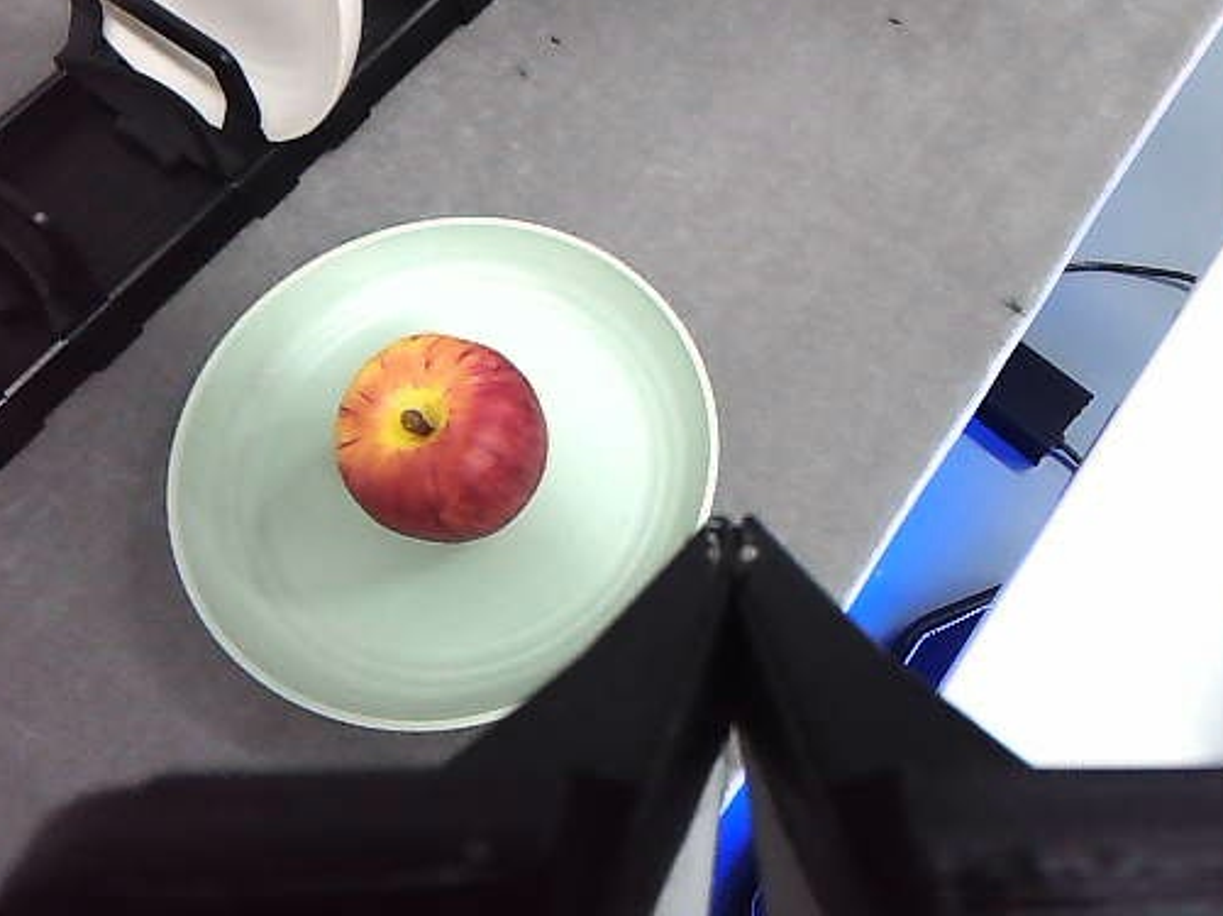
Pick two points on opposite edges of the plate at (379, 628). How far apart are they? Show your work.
Actual span ~ 19.7 cm
Edge pixels: (236, 659), (626, 269)
Apparent span = sqrt((626 - 236)**2 + (659 - 269)**2) = 552 px
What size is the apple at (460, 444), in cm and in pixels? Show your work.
Actual span ~ 7.2 cm
Edge pixels: (340, 404), (541, 472)
Apparent span = sqrt((541 - 340)**2 + (472 - 404)**2) = 212 px
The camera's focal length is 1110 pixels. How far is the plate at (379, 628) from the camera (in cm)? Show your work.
Distance from the camera = focal length * actual span / apparent span = 1110 * 19.7 / 552 = 39.6 cm
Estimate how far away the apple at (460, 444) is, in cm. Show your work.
Distance from the camera = focal length * actual span / apparent span = 1110 * 7.2 / 212 = 37.7 cm
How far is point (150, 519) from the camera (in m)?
0.425
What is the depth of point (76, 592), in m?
0.412
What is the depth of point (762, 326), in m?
0.465
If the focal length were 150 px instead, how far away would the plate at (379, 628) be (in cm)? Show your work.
Distance from the camera = focal length * actual span / apparent span = 150 * 19.7 / 552 = 5.4 cm
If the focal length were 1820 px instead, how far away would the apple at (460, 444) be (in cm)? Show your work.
Distance from the camera = focal length * actual span / apparent span = 1820 * 7.2 / 212 = 61.8 cm
